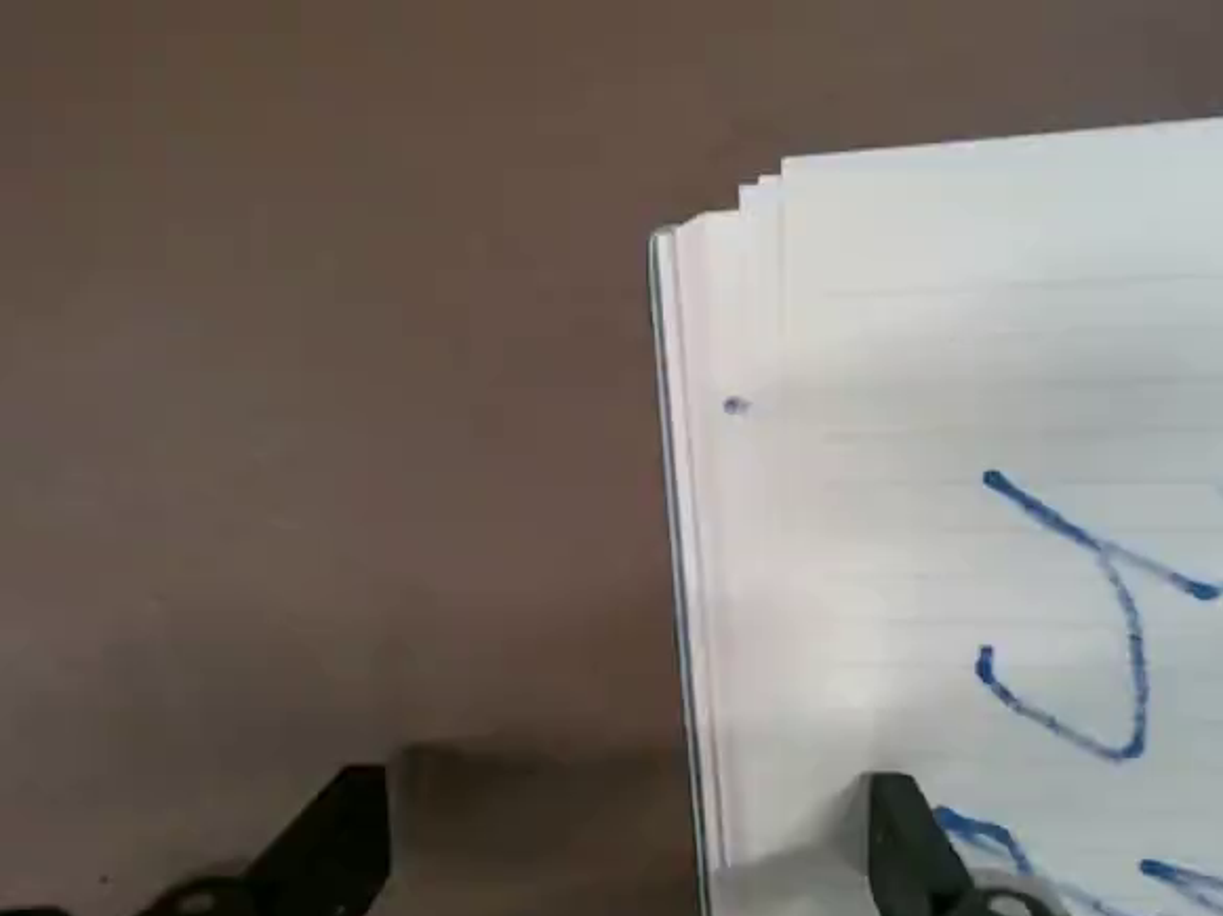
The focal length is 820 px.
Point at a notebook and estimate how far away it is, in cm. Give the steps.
Position in the image: (1005, 394)
Opposite edges: (997, 140), (1003, 868)
Span in pixels = √((1003 − 997)² + (868 − 140)²) = 728 px
Real span ≈ 12.4 cm
Distance = focal length × real span ÷ span in pixels = 820 × 12.4 ÷ 728 = 14.0 cm
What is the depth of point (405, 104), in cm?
14.8
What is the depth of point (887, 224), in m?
0.137
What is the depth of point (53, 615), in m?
0.157
